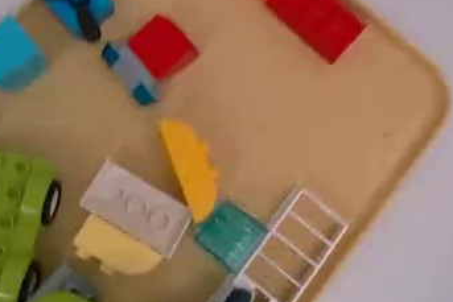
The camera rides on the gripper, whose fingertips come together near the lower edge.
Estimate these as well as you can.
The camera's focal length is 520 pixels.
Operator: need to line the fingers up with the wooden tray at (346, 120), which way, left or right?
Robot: Right, no doubt.
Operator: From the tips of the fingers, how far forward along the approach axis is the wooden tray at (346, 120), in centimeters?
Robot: About 25 centimeters along the axis.
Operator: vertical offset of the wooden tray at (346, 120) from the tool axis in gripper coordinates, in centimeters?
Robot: Shift 9 centimeters down.
